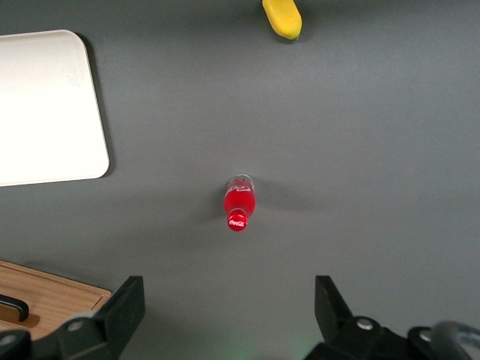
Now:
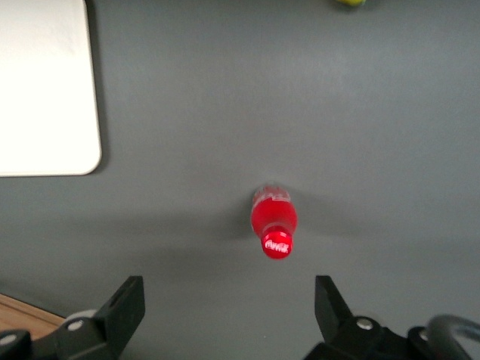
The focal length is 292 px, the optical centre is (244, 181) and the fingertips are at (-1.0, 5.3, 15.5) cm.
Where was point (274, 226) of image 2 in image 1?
[236, 210]
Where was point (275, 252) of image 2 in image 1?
[236, 227]
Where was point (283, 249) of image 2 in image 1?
[241, 225]
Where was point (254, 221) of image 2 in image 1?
[225, 205]
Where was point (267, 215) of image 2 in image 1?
[232, 202]
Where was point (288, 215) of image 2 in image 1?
[247, 201]
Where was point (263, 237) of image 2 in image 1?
[228, 217]
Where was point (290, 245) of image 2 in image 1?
[245, 222]
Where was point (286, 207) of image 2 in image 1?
[247, 195]
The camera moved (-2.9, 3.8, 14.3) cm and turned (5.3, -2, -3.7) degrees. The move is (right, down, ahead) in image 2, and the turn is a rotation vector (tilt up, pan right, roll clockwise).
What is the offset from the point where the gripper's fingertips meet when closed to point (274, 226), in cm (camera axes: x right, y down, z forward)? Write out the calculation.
Same point in image 1: (236, 210)
Lens distortion: small
With the camera's turn undone = (236, 210) rotated by (-5.3, 2, 3.7) degrees = (243, 237)
Disparity in x = 243 - 274 = -31 px
Pixels from centre = 243 - 244 = -1 px
Depth = (focal length * move right - pixels from centre * move ahead) / disparity = (292 * (-2.9) - (-1) * 14.3) / (-31) = (-846.8 - (-14.3)) / (-31) = -832.5 / (-31) = 26.9 cm
Right of the camera = (x - centre x) * depth / focal length = (274 - 244) * 26.9 / 292 = 2.8 cm
Down from the camera = (y - centre y) * depth / focal length = (226 - 181) * 26.9 / 292 = 4.1 cm
From the fingertips = (right, down, depth) - fingertips = (2.8, 4.1, 26.9) - (-1.0, 5.3, 15.5) = (3.8, -1.2, 11.4) cm
If I closed now, would that point be between the fingertips? no
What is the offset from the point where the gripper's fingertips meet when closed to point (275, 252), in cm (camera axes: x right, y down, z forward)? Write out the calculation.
Same point in image 1: (236, 227)
Lens distortion: small
With the camera's turn undone = (236, 227) rotated by (-5.3, 2, 3.7) degrees = (242, 255)
Disparity in x = 242 - 275 = -33 px
Pixels from centre = 242 - 244 = -2 px
Depth = (focal length * move right - pixels from centre * move ahead) / disparity = (292 * (-2.9) - (-2) * 14.3) / (-33) = (-846.8 - (-28.6)) / (-33) = -818.2 / (-33) = 24.8 cm
Right of the camera = (x - centre x) * depth / focal length = (275 - 244) * 24.8 / 292 = 2.6 cm
Down from the camera = (y - centre y) * depth / focal length = (252 - 181) * 24.8 / 292 = 6.0 cm
From the fingertips = (right, down, depth) - fingertips = (2.6, 6.0, 24.8) - (-1.0, 5.3, 15.5) = (3.6, 0.7, 9.3) cm
If I closed now, would that point be between the fingertips? no
